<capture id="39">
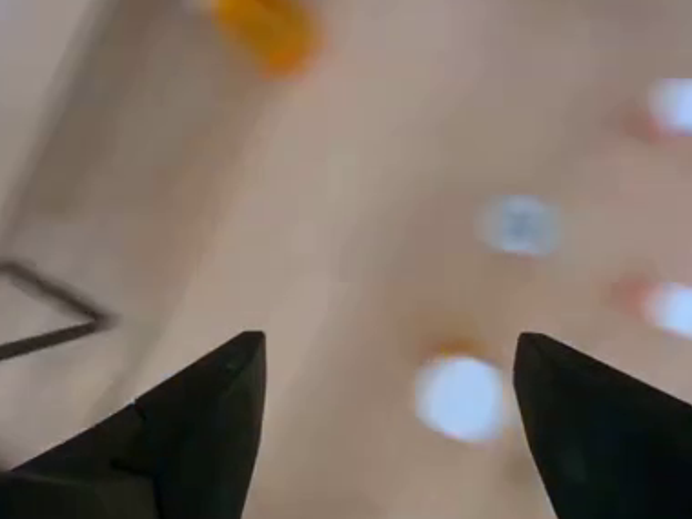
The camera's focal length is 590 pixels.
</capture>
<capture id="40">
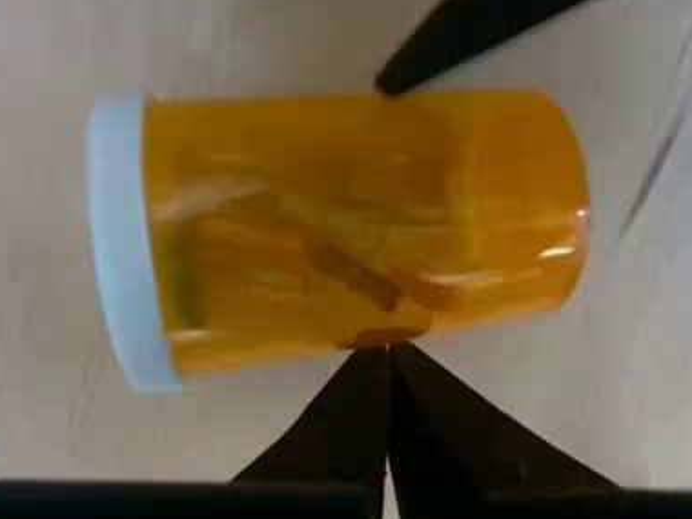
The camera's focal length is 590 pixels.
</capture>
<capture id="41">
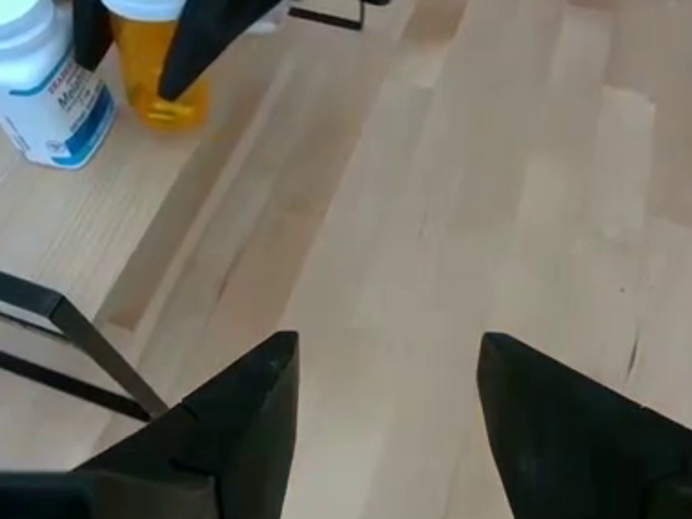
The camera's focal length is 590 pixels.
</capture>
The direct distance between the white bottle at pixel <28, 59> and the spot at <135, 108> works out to 2.2 in.
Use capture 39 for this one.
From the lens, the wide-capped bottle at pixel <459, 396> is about 12.3 in away.
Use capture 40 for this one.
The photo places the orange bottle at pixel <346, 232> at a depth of 3.5 in.
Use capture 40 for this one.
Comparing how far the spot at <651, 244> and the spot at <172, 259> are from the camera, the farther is the spot at <651, 244>.
